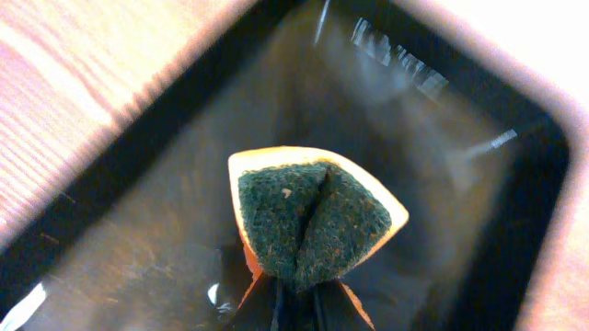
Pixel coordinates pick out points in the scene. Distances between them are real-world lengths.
| the spot at pixel (172, 255) → the spot at pixel (283, 109) length | 0.100 m |
| the spot at pixel (172, 255) z-depth | 0.148 m |
| distance from camera to the spot at pixel (31, 31) | 0.168 m |
| the spot at pixel (77, 142) z-depth | 0.156 m |
| the spot at pixel (245, 285) observed depth | 0.150 m |
